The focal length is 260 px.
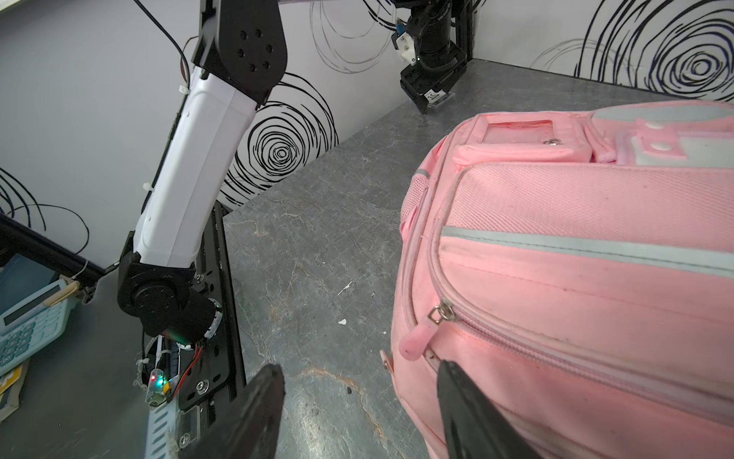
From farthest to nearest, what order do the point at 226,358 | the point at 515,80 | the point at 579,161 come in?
the point at 515,80, the point at 226,358, the point at 579,161

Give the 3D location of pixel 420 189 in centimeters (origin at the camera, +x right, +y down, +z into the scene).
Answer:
(7.9, -4.6, 32.9)

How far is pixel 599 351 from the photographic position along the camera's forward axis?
11.6cm

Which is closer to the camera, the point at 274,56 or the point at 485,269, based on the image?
the point at 485,269

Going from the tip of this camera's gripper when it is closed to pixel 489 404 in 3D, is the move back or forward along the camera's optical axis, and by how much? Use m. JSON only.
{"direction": "back", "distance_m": 0.025}

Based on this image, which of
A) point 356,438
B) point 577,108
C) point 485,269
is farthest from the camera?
point 577,108

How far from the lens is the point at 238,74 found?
234 mm

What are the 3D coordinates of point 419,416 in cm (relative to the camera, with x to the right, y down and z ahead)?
(3.9, 11.2, 16.3)

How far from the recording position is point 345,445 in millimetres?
246

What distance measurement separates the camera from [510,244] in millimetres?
154

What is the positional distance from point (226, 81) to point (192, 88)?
0.03 metres

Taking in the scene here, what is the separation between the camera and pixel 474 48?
680 millimetres

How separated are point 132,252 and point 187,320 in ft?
0.35

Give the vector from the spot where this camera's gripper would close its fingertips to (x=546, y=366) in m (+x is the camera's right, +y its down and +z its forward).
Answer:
(0.089, 0.010, 0.024)

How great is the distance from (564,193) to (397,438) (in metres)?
0.24

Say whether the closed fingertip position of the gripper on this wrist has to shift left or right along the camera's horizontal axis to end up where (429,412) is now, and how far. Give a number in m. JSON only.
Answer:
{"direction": "right", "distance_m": 0.045}

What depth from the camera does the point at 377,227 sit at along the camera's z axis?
1.322ft

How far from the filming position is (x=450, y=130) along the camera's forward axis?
1.623ft

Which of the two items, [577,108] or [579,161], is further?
[577,108]

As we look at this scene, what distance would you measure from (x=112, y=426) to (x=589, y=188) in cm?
57.0

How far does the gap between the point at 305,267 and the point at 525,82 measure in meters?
0.55

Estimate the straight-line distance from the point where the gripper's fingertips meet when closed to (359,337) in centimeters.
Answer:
22.3

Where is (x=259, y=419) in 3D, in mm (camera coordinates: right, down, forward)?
(-28, 51, 73)

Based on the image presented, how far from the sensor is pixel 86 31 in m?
0.39

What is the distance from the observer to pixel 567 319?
12.6 centimetres

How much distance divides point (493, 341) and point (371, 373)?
0.595 feet

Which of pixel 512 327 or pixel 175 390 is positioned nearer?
pixel 512 327
